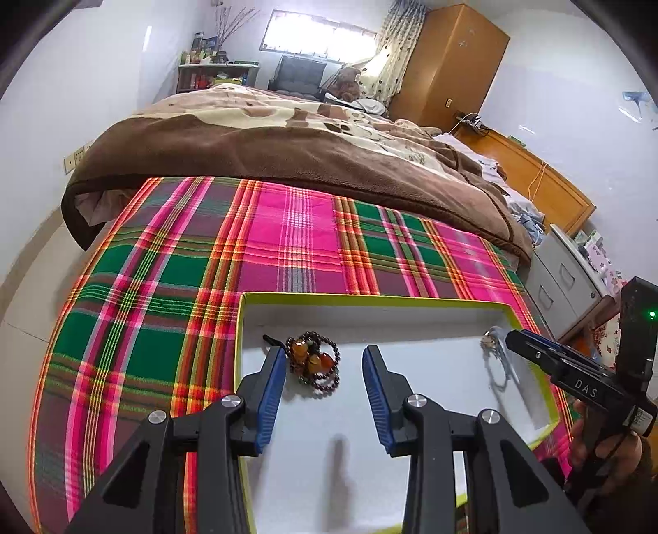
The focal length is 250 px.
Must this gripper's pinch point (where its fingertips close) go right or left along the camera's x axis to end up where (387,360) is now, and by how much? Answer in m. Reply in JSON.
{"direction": "right", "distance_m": 0.047}

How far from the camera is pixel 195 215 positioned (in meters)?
0.235

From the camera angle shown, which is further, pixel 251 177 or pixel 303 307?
pixel 251 177

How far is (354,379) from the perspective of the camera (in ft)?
0.549

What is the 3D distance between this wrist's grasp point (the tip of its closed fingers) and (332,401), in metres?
0.045

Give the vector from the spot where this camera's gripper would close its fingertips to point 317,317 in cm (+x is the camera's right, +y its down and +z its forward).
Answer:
(-0.6, -1.4, 4.7)

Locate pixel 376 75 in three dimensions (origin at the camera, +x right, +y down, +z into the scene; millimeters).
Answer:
(526, -2238, 1927)

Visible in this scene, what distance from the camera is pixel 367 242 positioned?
28.5 cm

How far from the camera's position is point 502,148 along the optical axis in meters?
1.331

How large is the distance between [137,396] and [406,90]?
2.835 m

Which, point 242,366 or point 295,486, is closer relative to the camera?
point 295,486

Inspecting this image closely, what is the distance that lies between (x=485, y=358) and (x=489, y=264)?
8.38 inches

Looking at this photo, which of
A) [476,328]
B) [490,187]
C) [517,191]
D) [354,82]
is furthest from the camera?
[354,82]

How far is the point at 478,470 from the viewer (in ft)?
0.165

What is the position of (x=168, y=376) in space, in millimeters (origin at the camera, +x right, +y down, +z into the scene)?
(-100, 57, 131)

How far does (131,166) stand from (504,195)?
1571 mm

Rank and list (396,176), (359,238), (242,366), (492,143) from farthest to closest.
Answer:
(492,143), (396,176), (359,238), (242,366)

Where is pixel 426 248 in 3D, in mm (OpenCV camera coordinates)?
(134, -52, 316)

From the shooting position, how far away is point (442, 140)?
153.6 cm

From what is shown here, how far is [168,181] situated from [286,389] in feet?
0.966

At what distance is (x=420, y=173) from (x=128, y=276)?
0.879 m

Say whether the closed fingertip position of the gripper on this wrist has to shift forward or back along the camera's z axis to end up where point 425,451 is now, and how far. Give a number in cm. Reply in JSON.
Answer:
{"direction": "back", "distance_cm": 7.6}

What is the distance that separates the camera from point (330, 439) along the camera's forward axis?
0.442 feet

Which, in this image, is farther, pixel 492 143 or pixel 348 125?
pixel 492 143

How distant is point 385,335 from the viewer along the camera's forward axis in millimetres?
198

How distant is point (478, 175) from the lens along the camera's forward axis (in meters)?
1.150

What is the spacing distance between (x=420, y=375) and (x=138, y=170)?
2.255 feet
